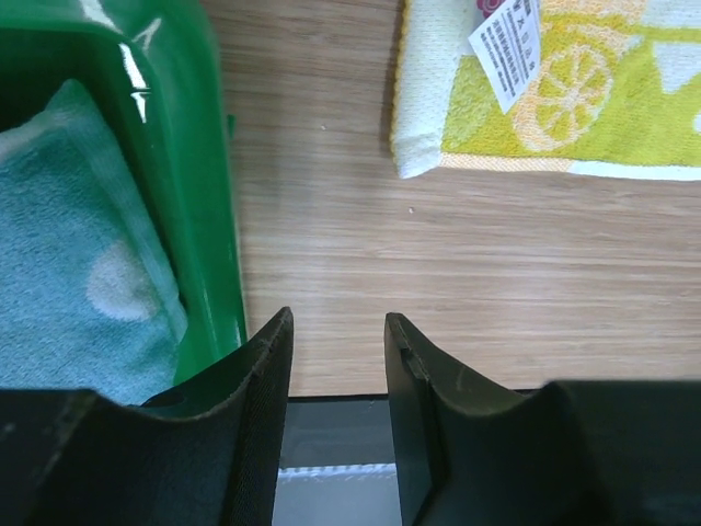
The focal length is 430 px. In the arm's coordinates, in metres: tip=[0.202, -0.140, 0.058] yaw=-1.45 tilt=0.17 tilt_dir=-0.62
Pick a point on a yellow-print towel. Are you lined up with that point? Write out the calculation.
Yellow-print towel: at (609, 109)
Going straight down, the gripper lands at: (329, 229)
Gap right in the image ≈ 0.105 m
Gap up in the image ≈ 0.052 m
Image right, in the arm's axes = (cos(yaw), sin(yaw)) = (cos(-1.45), sin(-1.45)) = (0.121, -0.993)
Image up, in the arm's axes = (-sin(yaw), cos(yaw)) = (0.993, 0.121)
Move = gap right · image right + gap up · image up = 0.105 · (0.121, -0.993) + 0.052 · (0.993, 0.121) = (0.064, -0.098) m
New position = tip + move = (0.202, -0.140) + (0.064, -0.098) = (0.266, -0.238) m
Length of the move = √(0.064² + (-0.098)²) = 0.117 m
Lined up (within 0.02 m)? 0.117 ≥ 0.02, so no
